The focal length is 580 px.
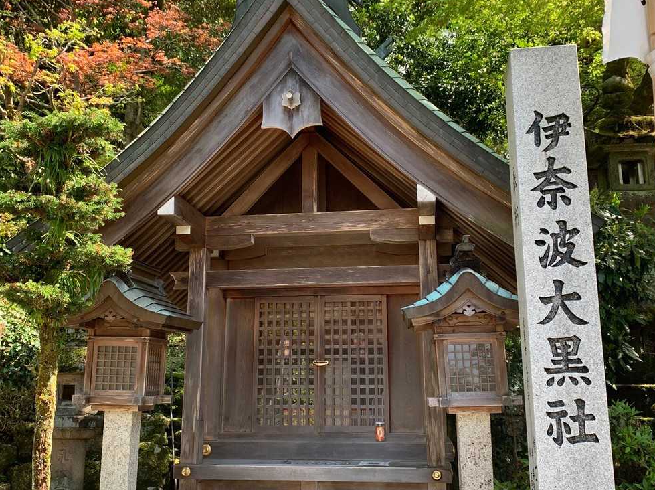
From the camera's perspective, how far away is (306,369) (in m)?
6.62

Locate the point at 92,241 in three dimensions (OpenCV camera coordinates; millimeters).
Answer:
(-1953, -25, 4821)

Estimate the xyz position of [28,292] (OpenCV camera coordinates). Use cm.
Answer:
(-226, 36, 438)

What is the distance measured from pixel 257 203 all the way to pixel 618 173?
8998mm

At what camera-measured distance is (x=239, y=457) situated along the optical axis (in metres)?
6.35

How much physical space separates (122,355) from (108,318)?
0.39 metres

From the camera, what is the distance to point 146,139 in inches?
216

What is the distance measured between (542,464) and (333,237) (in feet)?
11.8

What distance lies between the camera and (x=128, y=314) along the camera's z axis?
5.43 meters

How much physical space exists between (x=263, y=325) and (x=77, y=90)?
754 cm

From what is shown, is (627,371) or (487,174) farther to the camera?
(627,371)

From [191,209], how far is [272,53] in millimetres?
1781

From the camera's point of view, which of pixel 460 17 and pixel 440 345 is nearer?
pixel 440 345

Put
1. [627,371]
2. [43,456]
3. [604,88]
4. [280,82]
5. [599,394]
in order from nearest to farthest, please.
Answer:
[599,394]
[43,456]
[280,82]
[627,371]
[604,88]

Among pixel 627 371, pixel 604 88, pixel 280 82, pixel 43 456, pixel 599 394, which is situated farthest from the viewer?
pixel 604 88

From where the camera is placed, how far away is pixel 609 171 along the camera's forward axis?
41.3ft

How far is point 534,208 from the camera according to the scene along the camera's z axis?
4.16 m

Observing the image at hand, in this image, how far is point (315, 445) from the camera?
20.7 ft

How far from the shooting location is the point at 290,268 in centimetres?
680

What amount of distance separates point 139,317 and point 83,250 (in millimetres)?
947

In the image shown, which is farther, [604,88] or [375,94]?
[604,88]

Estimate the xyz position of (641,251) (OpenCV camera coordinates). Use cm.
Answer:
(419, 8, 786)

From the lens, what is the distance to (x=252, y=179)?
674 centimetres
